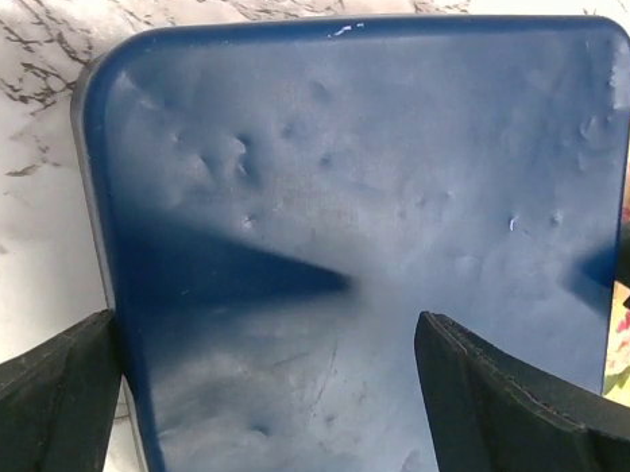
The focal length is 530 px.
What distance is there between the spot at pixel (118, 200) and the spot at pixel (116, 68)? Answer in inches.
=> 1 inch
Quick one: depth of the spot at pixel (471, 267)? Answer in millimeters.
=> 179 millimeters
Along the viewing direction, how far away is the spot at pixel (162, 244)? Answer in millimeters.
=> 130 millimeters
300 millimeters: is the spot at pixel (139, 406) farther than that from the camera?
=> no
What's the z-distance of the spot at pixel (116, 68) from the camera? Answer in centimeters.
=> 12 centimeters
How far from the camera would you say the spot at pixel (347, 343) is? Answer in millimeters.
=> 161 millimeters
